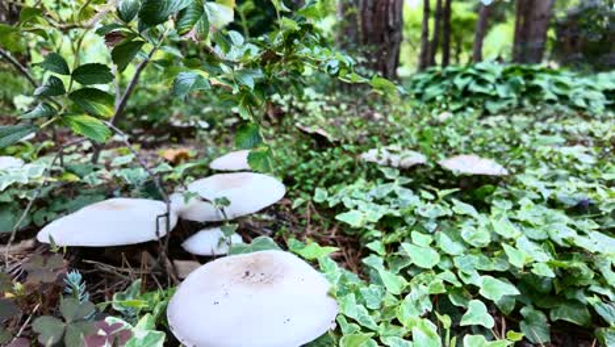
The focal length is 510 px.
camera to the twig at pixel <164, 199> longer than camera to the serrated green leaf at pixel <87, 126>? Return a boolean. true
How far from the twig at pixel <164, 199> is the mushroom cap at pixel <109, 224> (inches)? 2.0 inches
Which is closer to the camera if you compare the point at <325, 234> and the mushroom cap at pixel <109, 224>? the mushroom cap at pixel <109, 224>
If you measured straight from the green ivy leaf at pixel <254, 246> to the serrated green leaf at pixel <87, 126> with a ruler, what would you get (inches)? 6.5 inches
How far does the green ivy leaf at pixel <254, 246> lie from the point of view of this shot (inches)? 17.3 inches
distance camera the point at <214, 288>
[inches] 14.0 inches
